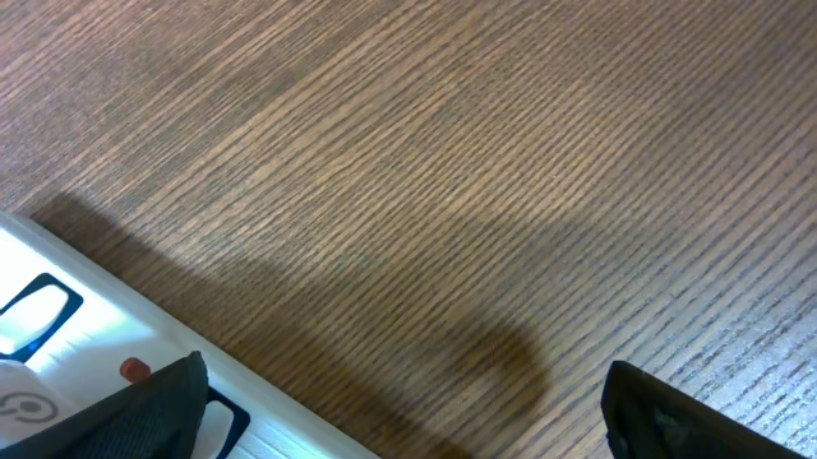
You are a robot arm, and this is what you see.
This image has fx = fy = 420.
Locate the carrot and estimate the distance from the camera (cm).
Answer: not in the image
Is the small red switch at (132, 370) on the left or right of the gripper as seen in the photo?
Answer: left
